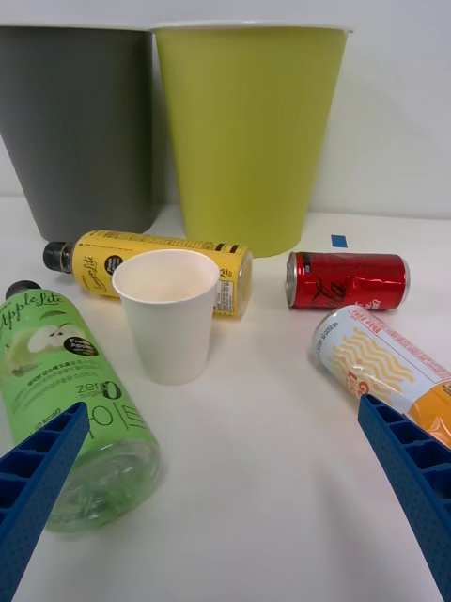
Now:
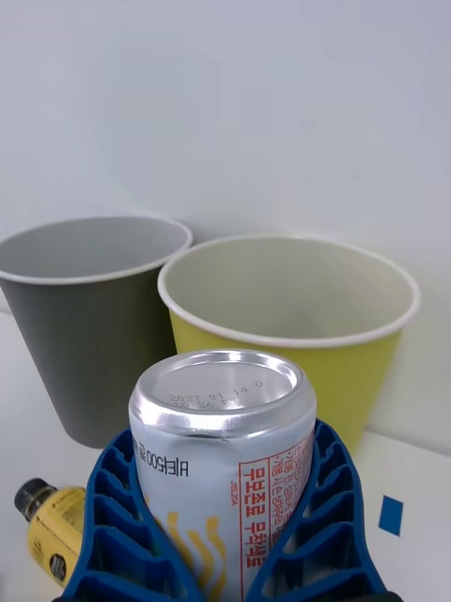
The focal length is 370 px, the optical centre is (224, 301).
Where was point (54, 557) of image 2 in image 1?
[109, 259]
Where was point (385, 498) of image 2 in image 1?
[332, 235]
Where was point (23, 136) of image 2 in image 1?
out of view
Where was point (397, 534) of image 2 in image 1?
[346, 246]
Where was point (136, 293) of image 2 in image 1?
[127, 54]
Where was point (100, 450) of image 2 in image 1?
hidden
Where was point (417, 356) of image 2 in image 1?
[340, 130]
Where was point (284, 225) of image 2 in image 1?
[230, 20]
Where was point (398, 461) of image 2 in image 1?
[335, 221]
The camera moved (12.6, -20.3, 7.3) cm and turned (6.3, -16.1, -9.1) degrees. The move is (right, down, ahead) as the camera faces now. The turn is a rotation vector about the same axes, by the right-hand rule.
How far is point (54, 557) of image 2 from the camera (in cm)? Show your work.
Match in image 1: (109, 259)
Lens distortion: small
Without the rotation = (109, 259) rotated by (-6.3, 16.1, 9.1) degrees = (221, 292)
Disparity in y = 292 - 557 = -265 px
Pixels from centre = 292 - 301 = -9 px
Depth = (focal length * move down - pixels from centre * move ahead) / disparity = (370 * (-20.3) - (-9) * 7.3) / (-265) = (-7511 - (-65.7)) / (-265) = -7445.3 / (-265) = 28.1 cm
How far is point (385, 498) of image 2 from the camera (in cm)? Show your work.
Match in image 1: (332, 235)
Lens distortion: small
Without the rotation = (332, 235) rotated by (-6.3, 16.1, 9.1) degrees = (463, 299)
Disparity in y = 299 - 498 = -199 px
Pixels from centre = 299 - 301 = -2 px
Depth = (focal length * move down - pixels from centre * move ahead) / disparity = (370 * (-20.3) - (-2) * 7.3) / (-199) = (-7511 - (-14.6)) / (-199) = -7496.4 / (-199) = 37.7 cm
